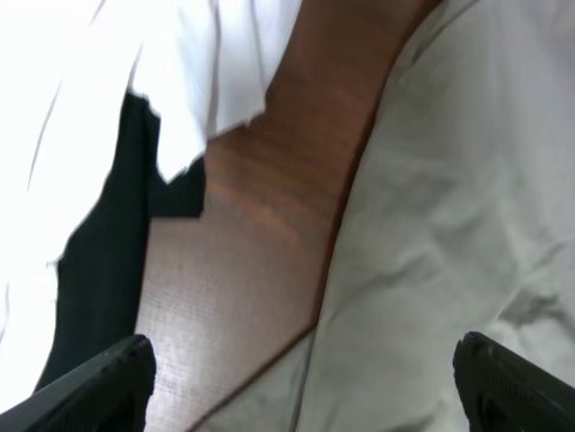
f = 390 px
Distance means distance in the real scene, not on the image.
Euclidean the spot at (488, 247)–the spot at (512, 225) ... 0.023 metres.
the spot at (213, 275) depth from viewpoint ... 0.233 metres.
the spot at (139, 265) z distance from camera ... 0.225 metres.
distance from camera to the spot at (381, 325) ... 0.248 metres.
